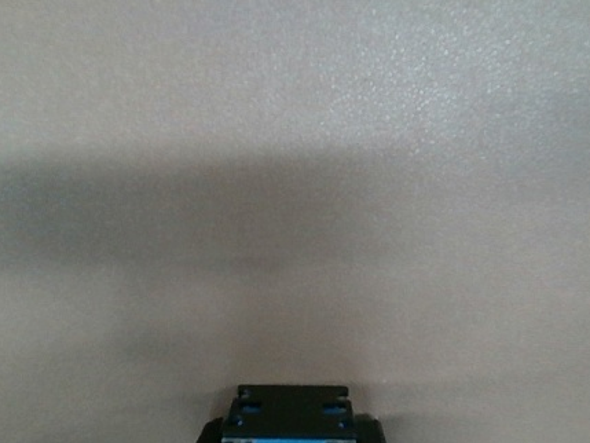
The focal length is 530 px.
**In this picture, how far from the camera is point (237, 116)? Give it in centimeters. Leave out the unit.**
14

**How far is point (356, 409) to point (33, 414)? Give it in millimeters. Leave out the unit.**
93

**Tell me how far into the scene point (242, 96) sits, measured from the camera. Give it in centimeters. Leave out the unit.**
14

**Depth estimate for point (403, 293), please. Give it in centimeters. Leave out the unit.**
15

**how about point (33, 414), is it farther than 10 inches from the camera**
No.

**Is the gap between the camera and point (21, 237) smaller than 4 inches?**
No.

